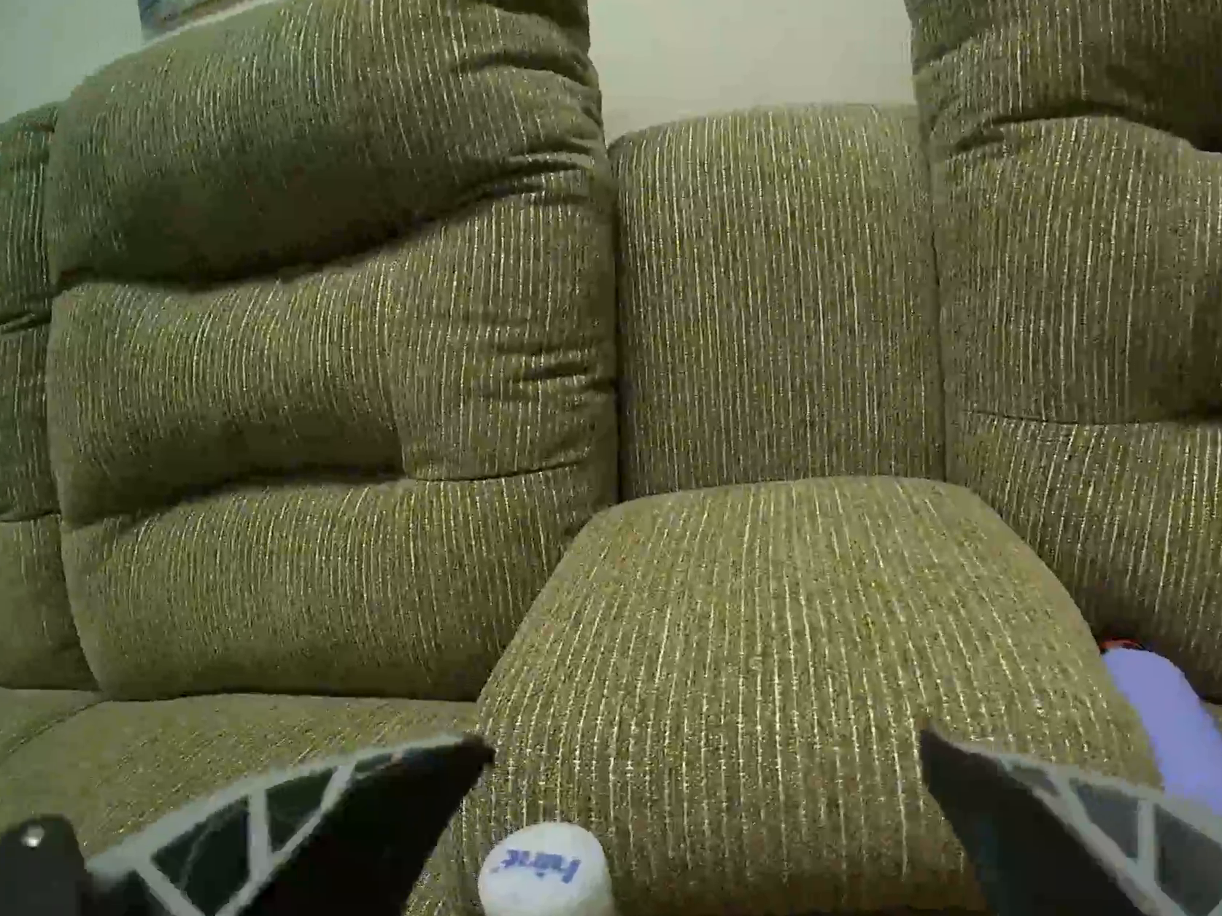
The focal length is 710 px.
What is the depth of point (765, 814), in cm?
27.7
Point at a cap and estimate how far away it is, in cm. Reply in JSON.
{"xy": [546, 895], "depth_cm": 17.4}
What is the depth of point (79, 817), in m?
0.44
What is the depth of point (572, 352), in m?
0.58
